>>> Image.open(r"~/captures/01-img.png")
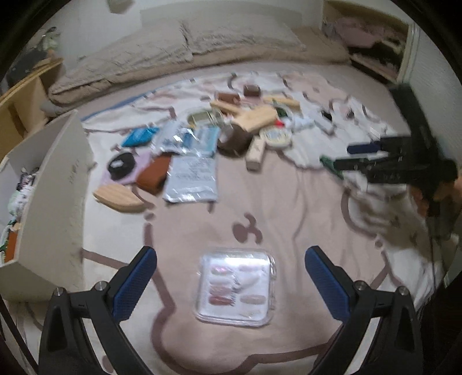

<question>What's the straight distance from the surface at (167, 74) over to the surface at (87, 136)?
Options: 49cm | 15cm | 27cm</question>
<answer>49cm</answer>
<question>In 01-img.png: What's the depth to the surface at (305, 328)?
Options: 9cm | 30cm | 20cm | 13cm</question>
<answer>13cm</answer>
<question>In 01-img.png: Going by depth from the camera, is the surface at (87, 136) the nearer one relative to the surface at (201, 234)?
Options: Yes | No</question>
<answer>No</answer>
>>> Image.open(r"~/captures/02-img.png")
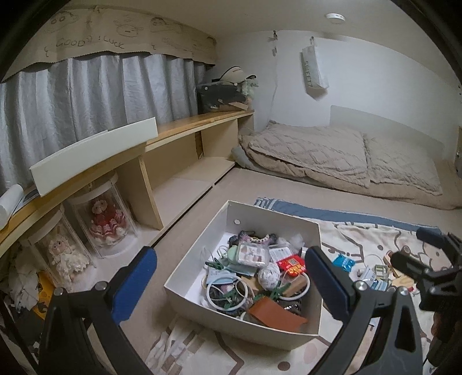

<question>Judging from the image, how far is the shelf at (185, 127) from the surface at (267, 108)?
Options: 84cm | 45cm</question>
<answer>84cm</answer>
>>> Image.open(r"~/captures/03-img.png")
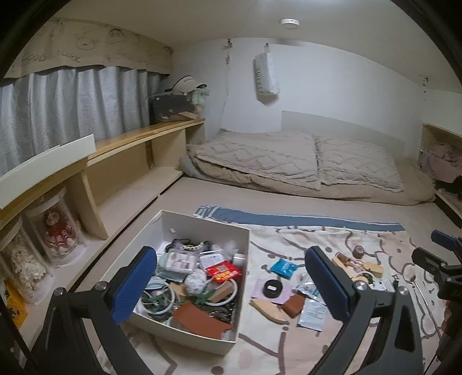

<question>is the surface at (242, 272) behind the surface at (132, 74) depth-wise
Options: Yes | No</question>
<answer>No</answer>
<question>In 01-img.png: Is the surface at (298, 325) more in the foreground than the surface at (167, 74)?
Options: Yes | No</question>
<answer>Yes</answer>
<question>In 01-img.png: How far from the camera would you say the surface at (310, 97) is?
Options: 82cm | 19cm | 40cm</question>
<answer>40cm</answer>
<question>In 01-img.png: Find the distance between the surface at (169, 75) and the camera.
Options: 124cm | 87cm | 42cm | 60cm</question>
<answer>60cm</answer>
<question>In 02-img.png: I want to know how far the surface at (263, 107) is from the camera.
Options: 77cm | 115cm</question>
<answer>115cm</answer>
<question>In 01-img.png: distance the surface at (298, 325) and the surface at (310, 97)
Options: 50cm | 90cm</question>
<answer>50cm</answer>
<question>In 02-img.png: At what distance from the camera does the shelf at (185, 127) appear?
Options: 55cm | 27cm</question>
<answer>55cm</answer>
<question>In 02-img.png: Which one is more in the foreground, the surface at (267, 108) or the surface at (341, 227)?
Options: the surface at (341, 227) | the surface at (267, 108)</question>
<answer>the surface at (341, 227)</answer>
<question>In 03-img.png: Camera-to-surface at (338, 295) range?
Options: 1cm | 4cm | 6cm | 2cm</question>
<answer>6cm</answer>
